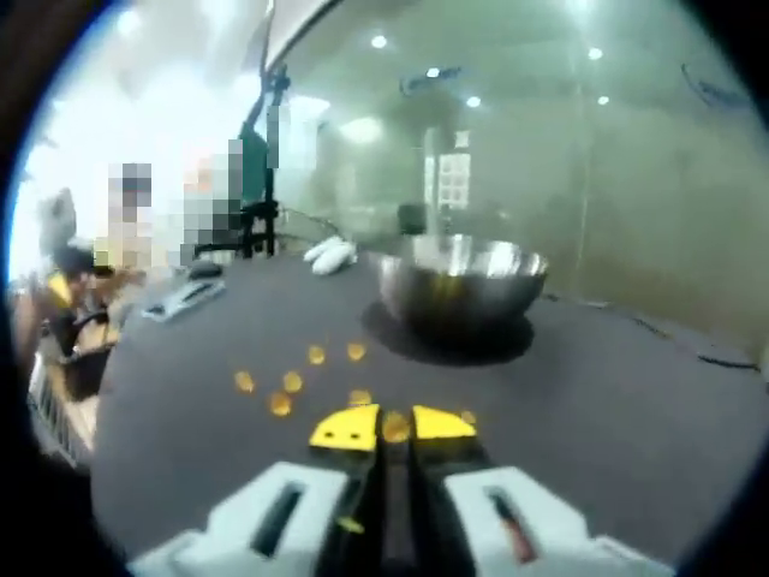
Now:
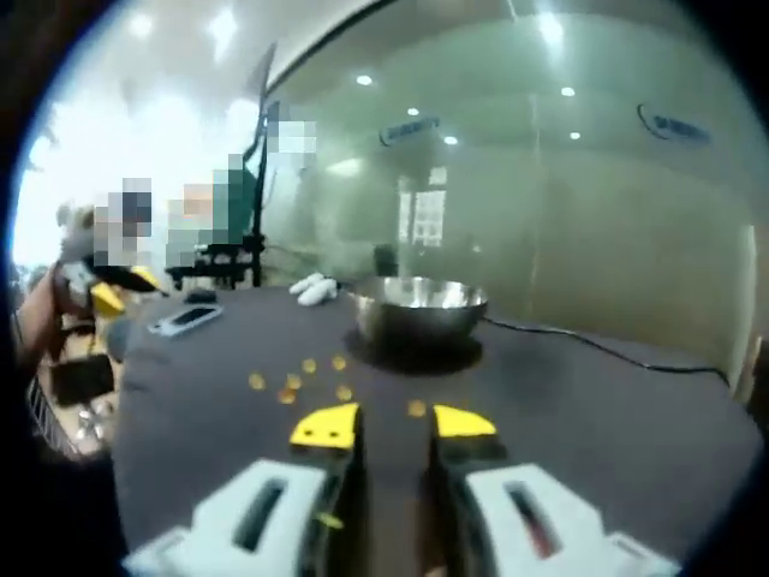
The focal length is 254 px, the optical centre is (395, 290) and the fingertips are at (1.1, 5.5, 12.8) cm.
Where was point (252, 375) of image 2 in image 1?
[240, 373]
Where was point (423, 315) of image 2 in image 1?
[464, 284]
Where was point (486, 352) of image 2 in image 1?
[535, 332]
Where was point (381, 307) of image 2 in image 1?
[411, 272]
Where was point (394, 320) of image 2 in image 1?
[428, 289]
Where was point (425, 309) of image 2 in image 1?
[467, 276]
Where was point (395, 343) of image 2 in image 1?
[428, 319]
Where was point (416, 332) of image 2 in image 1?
[453, 306]
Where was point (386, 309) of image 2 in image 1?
[417, 275]
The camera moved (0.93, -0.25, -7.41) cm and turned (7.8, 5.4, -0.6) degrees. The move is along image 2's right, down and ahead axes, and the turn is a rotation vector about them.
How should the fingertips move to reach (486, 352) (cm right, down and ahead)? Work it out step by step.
Same point in image 1: (535, 332)
Lens distortion: too large to triangulate
Depth by eye: about 35.9 cm
Right of the camera: about 13.6 cm
Down from the camera: about 9.4 cm
Offset = (right, down, depth) - fingertips = (13.6, 9.4, 35.9) - (1.1, 5.5, 12.8) = (12.5, 3.9, 23.1) cm
Is that point where the fingertips would close? no
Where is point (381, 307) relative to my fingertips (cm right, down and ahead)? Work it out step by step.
Same point in image 1: (411, 272)
Lens distortion: small
Corrected for the turn = (411, 272) rotated by (-7.8, -5.4, 0.6) degrees = (387, 307)
Disparity in x = 387 - 381 = 6 px, too small to triangulate
Depth by eye: about 26.8 cm
Right of the camera = (x - centre x) * depth / focal length = (381 - 395) * 26.8 / 254 = -1.5 cm
Down from the camera = (y - centre y) * depth / focal length = (307 - 290) * 26.8 / 254 = 1.8 cm
Offset = (right, down, depth) - fingertips = (-1.5, 1.8, 26.8) - (1.1, 5.5, 12.8) = (-2.6, -3.7, 14.0) cm
Is that point where the fingertips would close? no
